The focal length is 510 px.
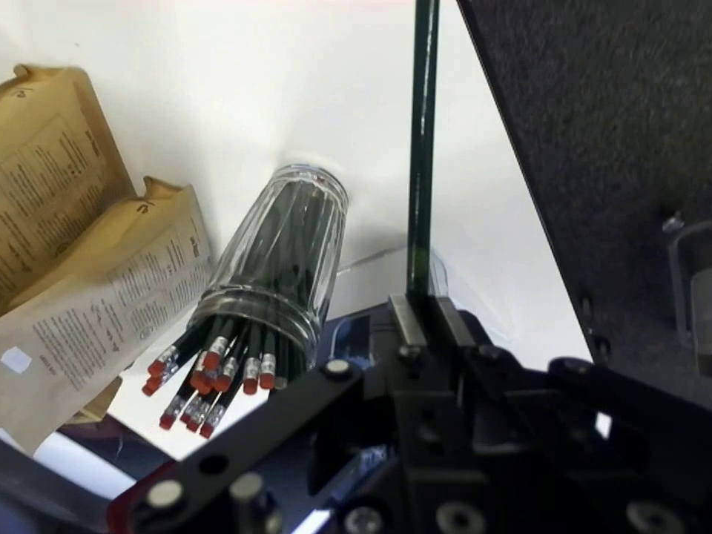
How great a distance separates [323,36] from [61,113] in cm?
19.0

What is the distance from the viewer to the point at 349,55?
0.304m

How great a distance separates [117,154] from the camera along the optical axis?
0.393m

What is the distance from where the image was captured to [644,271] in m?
1.358

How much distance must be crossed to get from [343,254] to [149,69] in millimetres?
204

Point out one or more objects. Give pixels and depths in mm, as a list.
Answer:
- holder (291, 252): 311 mm
- pencil (423, 149): 171 mm

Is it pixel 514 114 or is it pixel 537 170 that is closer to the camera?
pixel 514 114

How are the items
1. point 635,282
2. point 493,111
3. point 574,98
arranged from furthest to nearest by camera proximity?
1. point 635,282
2. point 574,98
3. point 493,111

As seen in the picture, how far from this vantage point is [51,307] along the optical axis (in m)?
0.327

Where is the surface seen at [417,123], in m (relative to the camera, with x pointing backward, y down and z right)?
(-0.170, -0.048, 0.020)

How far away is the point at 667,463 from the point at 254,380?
6.92 inches

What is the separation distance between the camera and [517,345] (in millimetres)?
475

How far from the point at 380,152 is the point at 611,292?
4.224 ft

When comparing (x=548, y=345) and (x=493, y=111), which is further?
(x=548, y=345)

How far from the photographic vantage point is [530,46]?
1002mm

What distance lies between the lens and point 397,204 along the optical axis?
38.2cm

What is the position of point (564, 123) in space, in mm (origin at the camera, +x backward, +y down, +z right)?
(-1105, -303, 438)

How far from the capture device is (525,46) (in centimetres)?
100.3
